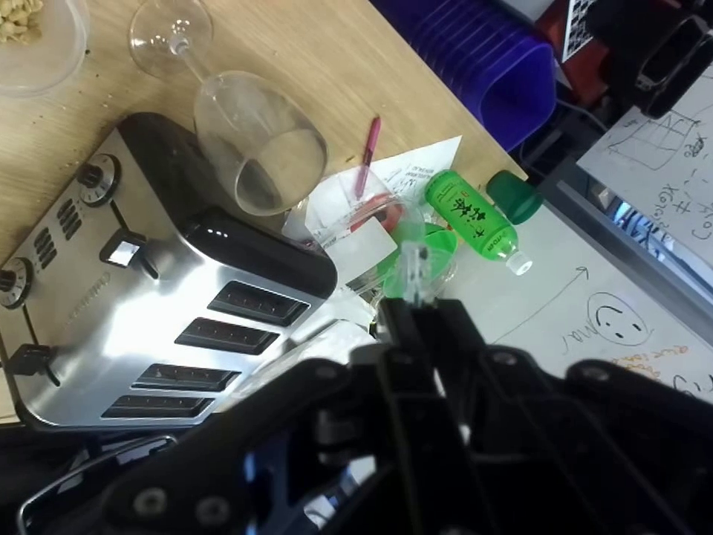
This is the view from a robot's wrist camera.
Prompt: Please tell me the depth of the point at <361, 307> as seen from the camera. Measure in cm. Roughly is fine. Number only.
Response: 86

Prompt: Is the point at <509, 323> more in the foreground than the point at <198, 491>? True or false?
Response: False.

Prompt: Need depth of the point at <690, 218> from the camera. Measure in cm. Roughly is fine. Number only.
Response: 134

